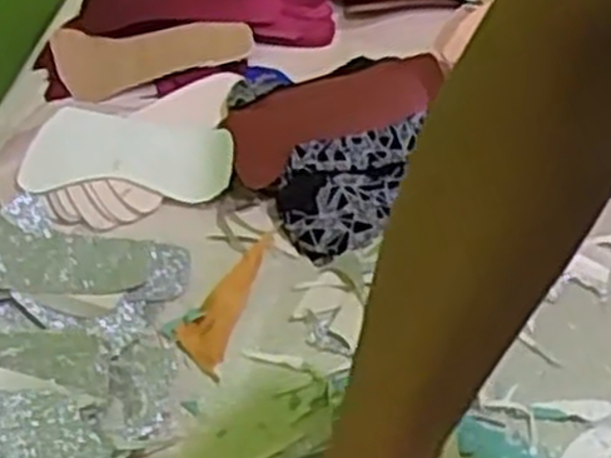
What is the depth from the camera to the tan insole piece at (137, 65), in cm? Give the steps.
Edge pixels: (51, 58), (252, 50)
Real size parallel to the image plane ~ 17.3 cm
Size in pixels = sqrt((252 - 51)**2 + (58 - 50)**2) = 201 px
Focal length ~ 990 px
Depth = focal length * real size / size in pixels = 990 * 17.3 / 201 = 85.2 cm
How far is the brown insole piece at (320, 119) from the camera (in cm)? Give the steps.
Edge pixels: (234, 155), (440, 65)
Real size parallel to the image plane ~ 17.5 cm
Size in pixels = sqrt((440 - 234)**2 + (155 - 65)**2) = 225 px
Depth = focal length * real size / size in pixels = 990 * 17.5 / 225 = 77.0 cm
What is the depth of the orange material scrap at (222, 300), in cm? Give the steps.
Edge pixels: (266, 234), (208, 376)
Real size parallel to the image plane ~ 10.6 cm
Size in pixels = sqrt((266 - 208)**2 + (376 - 234)**2) = 153 px
Depth = focal length * real size / size in pixels = 990 * 10.6 / 153 = 68.6 cm
